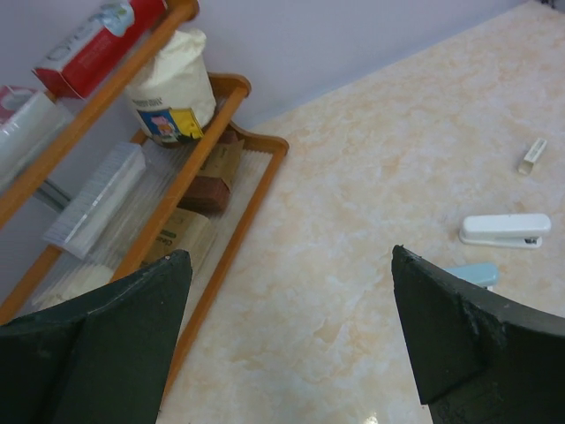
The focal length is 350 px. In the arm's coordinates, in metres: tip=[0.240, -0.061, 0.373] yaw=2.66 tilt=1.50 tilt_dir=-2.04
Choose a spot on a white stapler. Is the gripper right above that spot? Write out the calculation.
White stapler: at (521, 231)
Going straight down, the gripper lands at: (348, 390)
Error right in the picture ≈ 0.249 m
Error up in the picture ≈ 0.176 m
Picture right, in the arm's axes = (cos(yaw), sin(yaw)) = (cos(2.66), sin(2.66)) = (-0.886, 0.463)
Picture up, in the arm's axes = (-sin(yaw), cos(yaw)) = (-0.463, -0.886)
Move = error right × picture right + error up × picture up = 0.249 × (-0.886, 0.463) + 0.176 × (-0.463, -0.886) = (-0.302, -0.041) m
Target = tip + move = (0.240, -0.061) + (-0.302, -0.041) = (-0.062, -0.102) m
Length of the move = √((-0.302)² + (-0.041)²) = 0.305 m
Lined up (within 0.02 m)? 0.305 ≥ 0.02, so no
